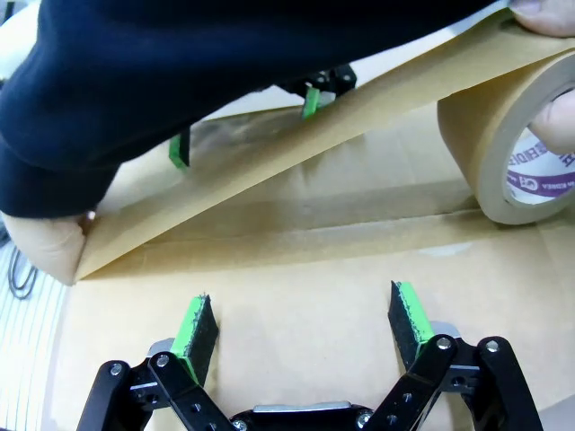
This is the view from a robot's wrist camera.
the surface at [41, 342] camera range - 41.8cm.
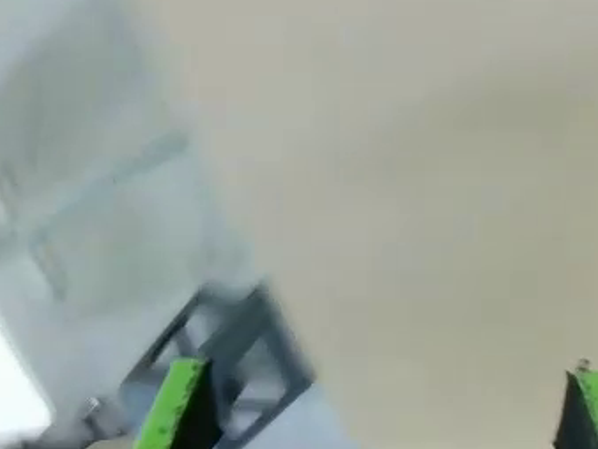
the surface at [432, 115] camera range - 39.5cm.
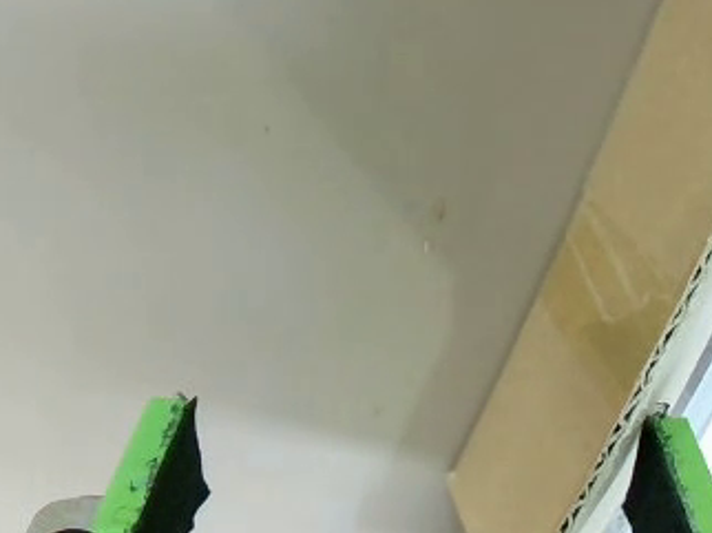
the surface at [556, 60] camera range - 28.7cm.
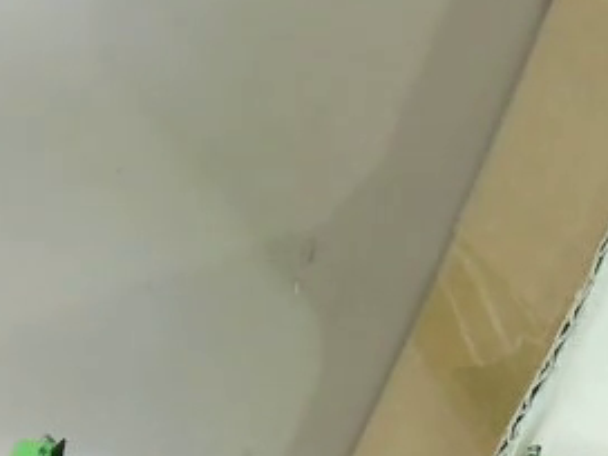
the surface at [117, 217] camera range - 28.5cm.
